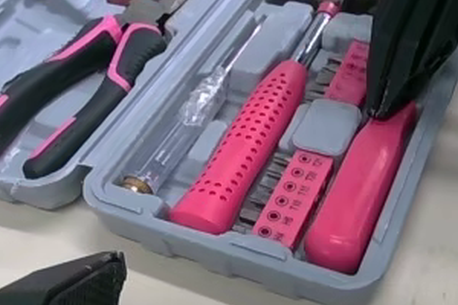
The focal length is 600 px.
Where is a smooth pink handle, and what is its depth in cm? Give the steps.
Location: (339, 234)
Edges: (338, 174), (386, 193)
Span in the image = √((386 − 338)² + (193 − 174)²) = 52 px
Real span ≈ 2.0 cm
Distance = focal length × real span / span in the image = 600 × 2.0 / 52 = 23.1 cm
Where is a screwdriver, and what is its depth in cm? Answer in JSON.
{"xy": [153, 159], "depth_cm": 24.7}
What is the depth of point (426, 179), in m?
0.251
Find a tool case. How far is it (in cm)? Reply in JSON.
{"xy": [8, 28], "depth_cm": 32.3}
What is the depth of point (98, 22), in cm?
29.8
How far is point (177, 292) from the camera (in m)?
0.221
